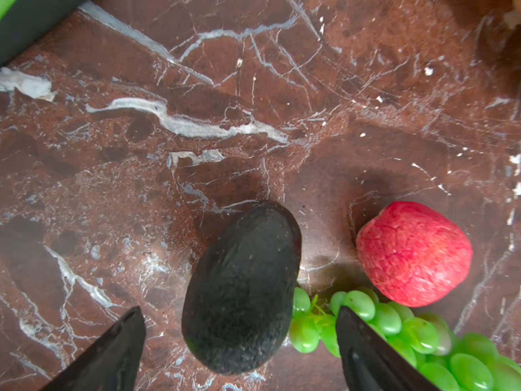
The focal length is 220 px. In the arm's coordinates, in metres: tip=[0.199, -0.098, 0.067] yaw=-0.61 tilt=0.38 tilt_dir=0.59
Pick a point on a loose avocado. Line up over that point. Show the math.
Loose avocado: at (242, 270)
Going straight down, the gripper lands at: (235, 311)
Offset right in the picture ≈ 0.004 m
Offset up in the picture ≈ 0.015 m
Picture right, in the arm's axes = (cos(yaw), sin(yaw)) = (cos(-0.61), sin(-0.61)) = (0.820, -0.573)
Picture up, in the arm's axes = (-sin(yaw), cos(yaw)) = (0.573, 0.820)
Move = offset right × picture right + offset up × picture up = 0.004 × (0.820, -0.573) + 0.015 × (0.573, 0.820) = (0.012, 0.010) m
New position = tip + move = (0.199, -0.098) + (0.012, 0.010) = (0.211, -0.088) m
Length of the move = √(0.012² + 0.010²) = 0.016 m
Lined up before moving (within 0.02 m)? 0.016 < 0.02, so yes
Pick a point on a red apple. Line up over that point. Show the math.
Red apple: at (413, 252)
Going straight down, the gripper lands at: (235, 311)
Offset right in the picture ≈ 0.099 m
Offset up in the picture ≈ 0.018 m
Picture right, in the arm's axes = (cos(yaw), sin(yaw)) = (cos(-0.61), sin(-0.61)) = (0.820, -0.573)
Picture up, in the arm's axes = (-sin(yaw), cos(yaw)) = (0.573, 0.820)
Move = offset right × picture right + offset up × picture up = 0.099 × (0.820, -0.573) + 0.018 × (0.573, 0.820) = (0.091, -0.042) m
New position = tip + move = (0.199, -0.098) + (0.091, -0.042) = (0.290, -0.140) m
Length of the move = √(0.091² + (-0.042)²) = 0.100 m
Lined up before moving (within 0.02 m)? 0.100 ≥ 0.02, so no
